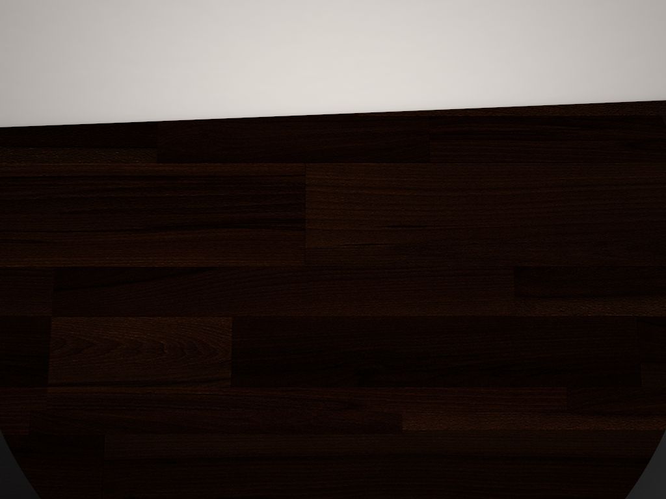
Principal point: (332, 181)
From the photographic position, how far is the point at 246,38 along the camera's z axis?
0.24 m

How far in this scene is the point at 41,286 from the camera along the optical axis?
470 mm

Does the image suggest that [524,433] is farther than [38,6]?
Yes

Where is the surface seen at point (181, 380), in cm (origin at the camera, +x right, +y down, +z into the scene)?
(-12, 16, 46)

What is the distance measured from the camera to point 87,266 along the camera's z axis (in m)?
0.47

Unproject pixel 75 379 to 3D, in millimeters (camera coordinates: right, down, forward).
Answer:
(-207, 160, 461)

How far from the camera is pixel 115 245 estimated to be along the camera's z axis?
474mm

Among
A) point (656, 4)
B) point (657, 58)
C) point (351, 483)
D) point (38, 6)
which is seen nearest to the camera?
point (38, 6)

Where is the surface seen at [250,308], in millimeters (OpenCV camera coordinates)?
(-68, 104, 468)

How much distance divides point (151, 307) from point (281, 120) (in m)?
0.19

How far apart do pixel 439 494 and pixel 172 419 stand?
22cm

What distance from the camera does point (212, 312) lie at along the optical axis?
47 cm

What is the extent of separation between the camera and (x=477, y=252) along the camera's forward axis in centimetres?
47

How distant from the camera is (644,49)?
274mm

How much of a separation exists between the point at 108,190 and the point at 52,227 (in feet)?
0.18

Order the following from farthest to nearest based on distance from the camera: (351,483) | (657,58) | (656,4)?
(351,483) > (657,58) > (656,4)

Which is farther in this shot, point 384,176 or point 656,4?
point 384,176

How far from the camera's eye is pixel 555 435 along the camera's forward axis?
18.0 inches

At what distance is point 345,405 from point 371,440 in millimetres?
34

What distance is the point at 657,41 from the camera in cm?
26

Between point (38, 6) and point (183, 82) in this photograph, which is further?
point (183, 82)

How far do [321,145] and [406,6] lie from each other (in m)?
0.28

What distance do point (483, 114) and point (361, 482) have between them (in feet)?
1.03
